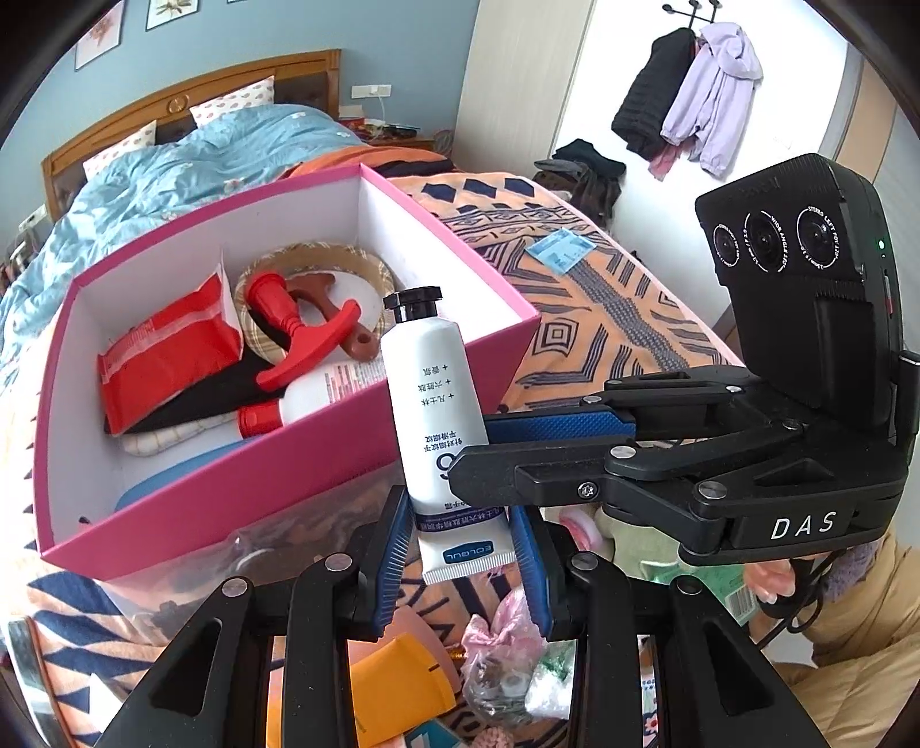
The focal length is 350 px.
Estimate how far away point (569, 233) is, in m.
0.458
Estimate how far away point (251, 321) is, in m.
0.222
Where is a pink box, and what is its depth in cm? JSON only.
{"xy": [349, 427], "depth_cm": 14.6}
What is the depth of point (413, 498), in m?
0.107
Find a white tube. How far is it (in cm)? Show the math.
Position in the image: (432, 393)
Opposite edges: (398, 441), (483, 423)
Size in the image = √((483 - 398)² + (441 - 423)²) = 87 px
True size ≈ 2.6 cm
Depth = focal length · true size / size in the image = 350 · 2.6 / 87 = 10.5 cm
